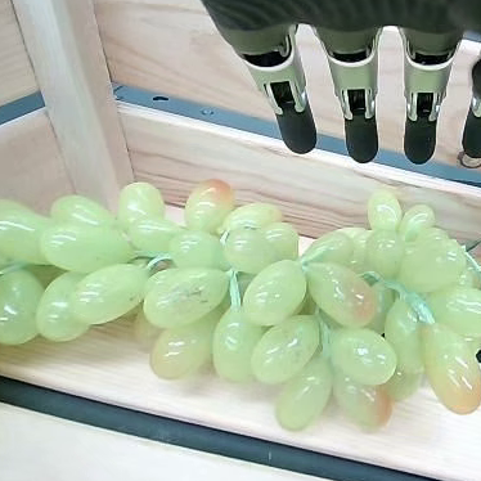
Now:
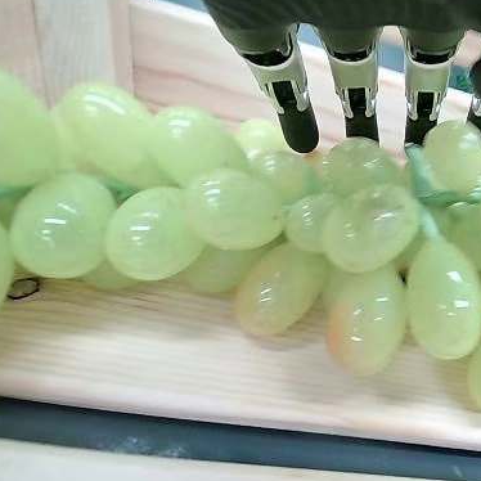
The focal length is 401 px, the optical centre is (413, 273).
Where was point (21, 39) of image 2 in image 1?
[46, 149]
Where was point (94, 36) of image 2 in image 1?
[93, 141]
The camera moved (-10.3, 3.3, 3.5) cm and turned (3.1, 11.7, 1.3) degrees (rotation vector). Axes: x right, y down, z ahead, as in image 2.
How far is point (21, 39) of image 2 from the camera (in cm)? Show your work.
Same point in image 1: (46, 149)
Lens distortion: too large to triangulate
Estimated depth ≈ 14.5 cm
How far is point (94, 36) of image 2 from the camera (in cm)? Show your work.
Same point in image 1: (93, 141)
Lens distortion: small
Corrected for the turn = (93, 141) rotated by (-3.1, -11.7, -1.3) degrees = (-65, 148)
Parallax in x = -65 − 94 = -159 px
Pixels from centre = -65 − 413 = -478 px
Depth = (focal length × move right − pixels from centre × move ahead) / parallax = (401 × (-10.3) − (-478) × 3.5) / (-159) = (-4130.3 − (-1673)) / (-159) = -2457.3 / (-159) = 15.5 cm
